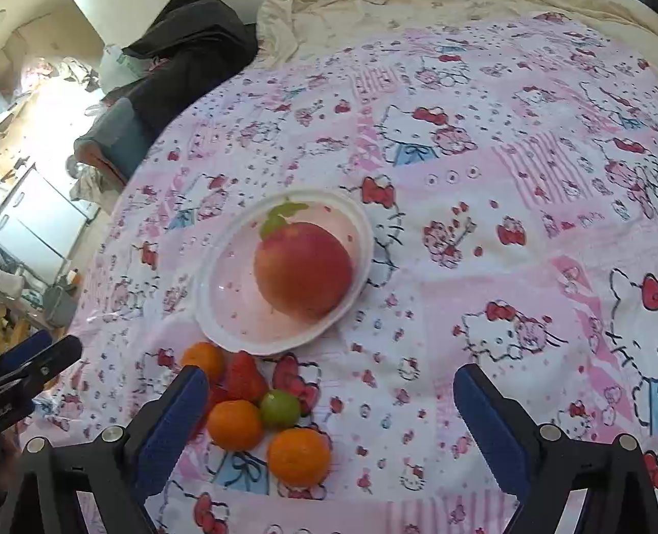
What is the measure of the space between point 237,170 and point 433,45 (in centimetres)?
46.9

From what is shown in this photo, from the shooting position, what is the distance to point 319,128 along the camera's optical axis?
45.2 cm

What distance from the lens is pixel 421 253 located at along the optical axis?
274 mm

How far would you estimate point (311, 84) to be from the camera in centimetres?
56.2

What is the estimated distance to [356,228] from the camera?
1.007 feet

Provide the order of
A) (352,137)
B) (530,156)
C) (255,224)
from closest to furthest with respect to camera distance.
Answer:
(530,156) < (255,224) < (352,137)

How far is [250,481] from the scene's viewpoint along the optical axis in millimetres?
194

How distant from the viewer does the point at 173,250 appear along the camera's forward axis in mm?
392

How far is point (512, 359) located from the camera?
0.178m

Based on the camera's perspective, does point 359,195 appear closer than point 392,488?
No

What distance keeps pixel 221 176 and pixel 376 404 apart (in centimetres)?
40.6

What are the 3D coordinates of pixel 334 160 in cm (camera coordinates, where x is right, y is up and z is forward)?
(0.6, 13.5, 38.4)

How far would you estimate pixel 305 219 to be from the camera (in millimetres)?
353

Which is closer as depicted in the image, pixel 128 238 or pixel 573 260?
pixel 573 260

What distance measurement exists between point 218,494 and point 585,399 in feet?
0.907

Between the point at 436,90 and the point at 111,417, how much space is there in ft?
2.032

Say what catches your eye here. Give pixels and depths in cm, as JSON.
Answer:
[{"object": "small green fruit", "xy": [280, 410], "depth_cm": 21.0}, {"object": "red apple", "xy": [302, 270], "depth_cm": 24.1}, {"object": "white plate", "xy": [221, 318], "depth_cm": 30.5}, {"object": "strawberry", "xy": [243, 375], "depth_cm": 23.8}]

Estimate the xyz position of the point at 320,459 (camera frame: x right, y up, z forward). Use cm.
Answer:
(-0.5, -12.5, 17.8)
